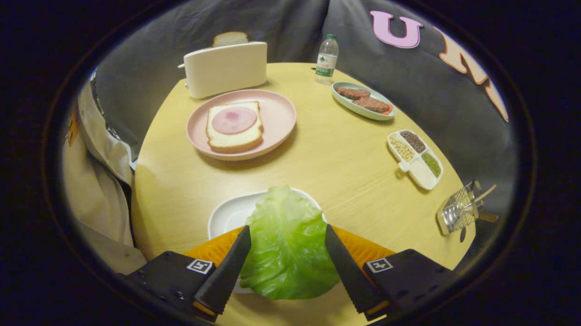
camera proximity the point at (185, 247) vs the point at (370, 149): the point at (185, 247)
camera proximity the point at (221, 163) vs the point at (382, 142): the point at (221, 163)
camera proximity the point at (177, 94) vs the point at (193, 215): the point at (193, 215)
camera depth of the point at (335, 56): 346 millimeters
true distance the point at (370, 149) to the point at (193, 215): 331 millimeters
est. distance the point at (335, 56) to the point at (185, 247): 608 millimeters
